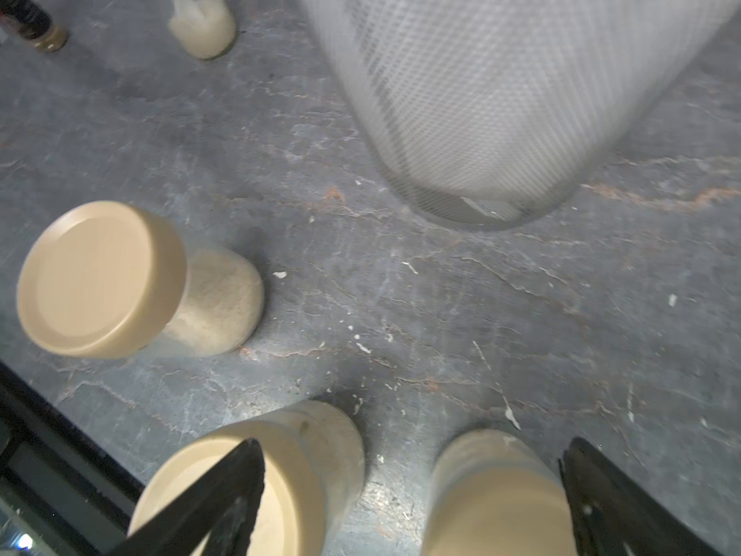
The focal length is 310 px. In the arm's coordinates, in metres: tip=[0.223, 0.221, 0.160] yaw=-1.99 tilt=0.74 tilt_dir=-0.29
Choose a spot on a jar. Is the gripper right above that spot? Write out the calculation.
Jar: pixel (306, 435)
Where the gripper would land: (440, 402)
Offset right in the picture: about -0.071 m
Offset up in the picture: about -0.010 m
Picture right, in the arm's axes = (cos(yaw), sin(yaw)) = (cos(-1.99), sin(-1.99)) = (-0.407, -0.913)
Picture up, in the arm's axes = (-sin(yaw), cos(yaw)) = (0.913, -0.407)
Move = offset right * picture right + offset up * picture up = -0.071 * (-0.407, -0.913) + (-0.010) * (0.913, -0.407) = (0.020, 0.069) m
Goal = tip + move = (0.223, 0.221) + (0.020, 0.069) = (0.243, 0.290) m
Distance to move = sqrt(0.020^2 + 0.069^2) = 0.072 m
Lined up (within 0.02 m)? 0.072 >= 0.02, so no
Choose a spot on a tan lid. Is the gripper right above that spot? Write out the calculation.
Tan lid: pixel (103, 271)
Where the gripper would land: (440, 402)
Offset right in the picture: about -0.176 m
Offset up in the picture: about 0.070 m
Picture right, in the arm's axes = (cos(yaw), sin(yaw)) = (cos(-1.99), sin(-1.99)) = (-0.407, -0.913)
Picture up, in the arm's axes = (-sin(yaw), cos(yaw)) = (0.913, -0.407)
Move = offset right * picture right + offset up * picture up = -0.176 * (-0.407, -0.913) + 0.070 * (0.913, -0.407) = (0.136, 0.132) m
Goal = tip + move = (0.223, 0.221) + (0.136, 0.132) = (0.359, 0.353) m
Distance to move = sqrt(0.136^2 + 0.132^2) = 0.190 m
Lined up (within 0.02 m)? 0.190 >= 0.02, so no
